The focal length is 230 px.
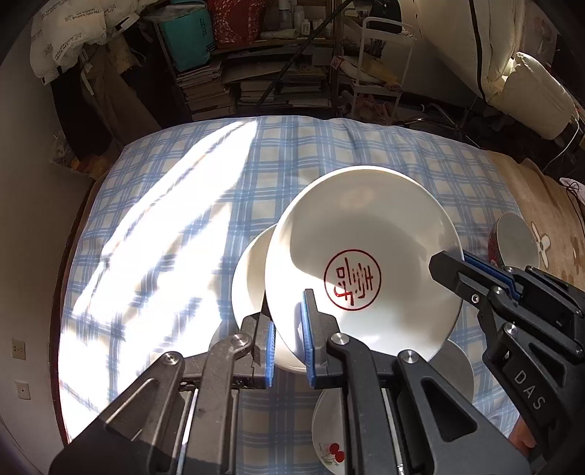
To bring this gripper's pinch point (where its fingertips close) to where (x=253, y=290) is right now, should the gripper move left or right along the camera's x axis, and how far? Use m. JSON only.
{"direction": "left", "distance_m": 0.028}

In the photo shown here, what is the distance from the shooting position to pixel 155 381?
52mm

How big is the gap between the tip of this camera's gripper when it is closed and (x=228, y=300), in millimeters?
129

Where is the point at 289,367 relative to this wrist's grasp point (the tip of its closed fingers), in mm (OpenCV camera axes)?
(0, 57, 11)

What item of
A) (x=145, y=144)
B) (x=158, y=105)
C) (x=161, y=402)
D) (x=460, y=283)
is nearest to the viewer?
(x=161, y=402)

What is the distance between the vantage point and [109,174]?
0.374 m

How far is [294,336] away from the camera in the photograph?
9.5 centimetres

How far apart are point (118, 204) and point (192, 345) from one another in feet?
0.931

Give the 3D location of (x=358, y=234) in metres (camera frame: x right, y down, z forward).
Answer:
(0.044, -0.002, 0.140)

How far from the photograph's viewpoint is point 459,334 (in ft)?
0.660

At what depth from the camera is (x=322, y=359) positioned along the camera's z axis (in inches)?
2.79

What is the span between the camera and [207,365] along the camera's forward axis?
0.206 feet

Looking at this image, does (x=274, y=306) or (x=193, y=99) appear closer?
(x=274, y=306)

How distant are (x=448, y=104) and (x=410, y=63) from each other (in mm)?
407

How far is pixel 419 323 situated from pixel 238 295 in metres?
0.134

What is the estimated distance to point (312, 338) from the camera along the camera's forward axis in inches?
3.15

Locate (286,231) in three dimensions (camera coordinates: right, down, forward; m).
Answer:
(-0.002, -0.003, 0.110)

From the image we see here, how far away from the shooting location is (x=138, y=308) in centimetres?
23.0

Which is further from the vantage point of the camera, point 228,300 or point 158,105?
point 158,105

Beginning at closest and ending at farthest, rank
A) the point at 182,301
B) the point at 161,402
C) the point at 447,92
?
1. the point at 161,402
2. the point at 182,301
3. the point at 447,92

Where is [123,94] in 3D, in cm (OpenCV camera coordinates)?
(-67.2, -58.1, 58.1)

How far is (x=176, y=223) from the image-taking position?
0.914ft

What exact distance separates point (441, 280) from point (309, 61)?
1.017 meters

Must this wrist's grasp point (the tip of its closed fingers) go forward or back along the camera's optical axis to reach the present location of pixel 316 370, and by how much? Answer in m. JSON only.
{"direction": "back", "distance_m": 0.064}

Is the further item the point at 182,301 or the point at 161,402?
the point at 182,301

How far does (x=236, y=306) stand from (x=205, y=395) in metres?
0.122

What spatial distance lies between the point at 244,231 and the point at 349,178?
178 millimetres
